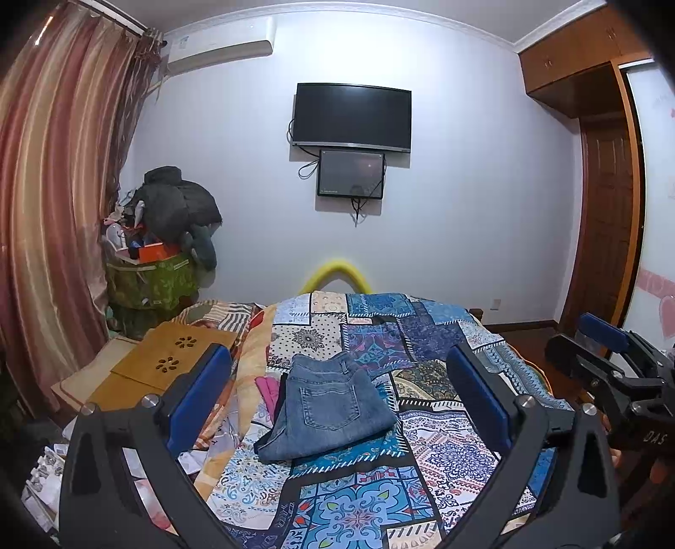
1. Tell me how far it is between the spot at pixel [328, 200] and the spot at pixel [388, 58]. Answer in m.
roughly 1.14 meters
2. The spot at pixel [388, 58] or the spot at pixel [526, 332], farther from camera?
the spot at pixel [526, 332]
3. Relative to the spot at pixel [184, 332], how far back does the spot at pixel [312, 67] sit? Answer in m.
roughly 0.54 meters
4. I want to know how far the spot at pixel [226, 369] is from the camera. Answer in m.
roughly 0.11 meters
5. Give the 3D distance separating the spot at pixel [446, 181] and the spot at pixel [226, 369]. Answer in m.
roughly 1.79 meters
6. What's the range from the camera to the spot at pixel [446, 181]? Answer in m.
roughly 1.57 meters
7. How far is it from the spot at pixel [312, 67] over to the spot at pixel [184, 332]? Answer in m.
roughly 1.72 meters
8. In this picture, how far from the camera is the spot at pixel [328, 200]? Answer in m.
roughly 1.60 meters
